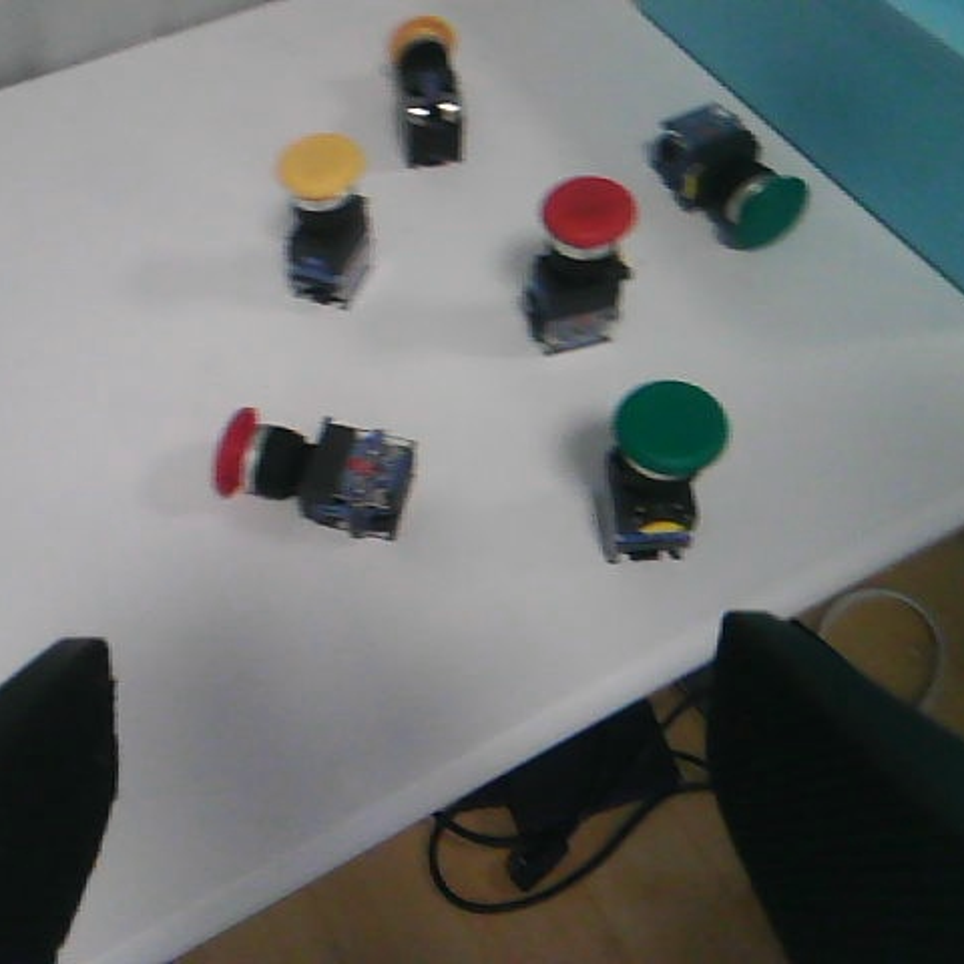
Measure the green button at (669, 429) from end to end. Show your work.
Physical size ≈ 3.7 cm
Opposite edges: (613, 429), (728, 429)
Size in pixels = 728 - 613 = 115 px
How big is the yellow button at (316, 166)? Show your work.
Physical size ≈ 3.7 cm
Opposite edges: (278, 166), (364, 166)
Size in pixels = 364 - 278 = 86 px
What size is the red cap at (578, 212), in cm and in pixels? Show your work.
Physical size ≈ 3.6 cm
Opposite edges: (543, 212), (635, 212)
Size in pixels = 635 - 543 = 92 px
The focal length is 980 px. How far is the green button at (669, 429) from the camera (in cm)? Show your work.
Depth = focal length * physical size / size in pixels = 980 * 3.7 / 115 = 31.5 cm
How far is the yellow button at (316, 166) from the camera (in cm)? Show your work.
Depth = focal length * physical size / size in pixels = 980 * 3.7 / 86 = 42.2 cm
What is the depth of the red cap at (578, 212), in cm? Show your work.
Depth = focal length * physical size / size in pixels = 980 * 3.6 / 92 = 38.3 cm
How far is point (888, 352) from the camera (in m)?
0.43
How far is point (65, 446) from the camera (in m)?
0.43
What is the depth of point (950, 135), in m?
0.41
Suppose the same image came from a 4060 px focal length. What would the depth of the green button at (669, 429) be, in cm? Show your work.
Depth = focal length * physical size / size in pixels = 4060 * 3.7 / 115 = 130.6 cm
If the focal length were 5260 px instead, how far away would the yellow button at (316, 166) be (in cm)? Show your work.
Depth = focal length * physical size / size in pixels = 5260 * 3.7 / 86 = 226.3 cm
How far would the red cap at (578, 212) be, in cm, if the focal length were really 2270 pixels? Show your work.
Depth = focal length * physical size / size in pixels = 2270 * 3.6 / 92 = 88.8 cm
